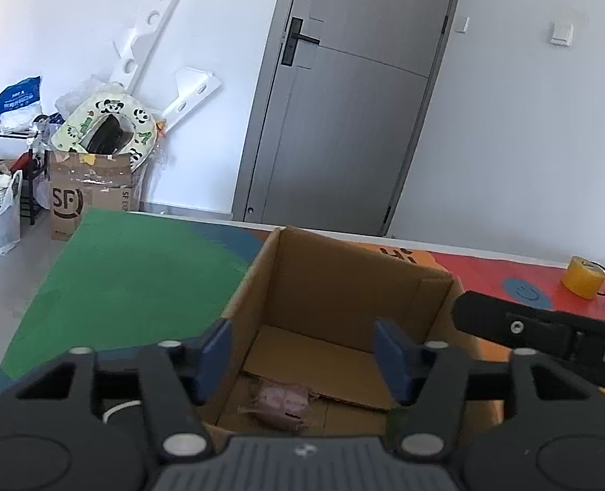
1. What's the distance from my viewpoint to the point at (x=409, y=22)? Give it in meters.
1.71
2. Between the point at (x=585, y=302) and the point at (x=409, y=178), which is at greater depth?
point at (x=409, y=178)
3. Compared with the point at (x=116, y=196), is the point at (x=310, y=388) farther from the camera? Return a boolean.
false
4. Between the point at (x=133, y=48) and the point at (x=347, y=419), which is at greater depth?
point at (x=133, y=48)
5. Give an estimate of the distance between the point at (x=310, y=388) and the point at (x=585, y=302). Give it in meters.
0.56
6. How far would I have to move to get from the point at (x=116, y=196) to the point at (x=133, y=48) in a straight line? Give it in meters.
0.63
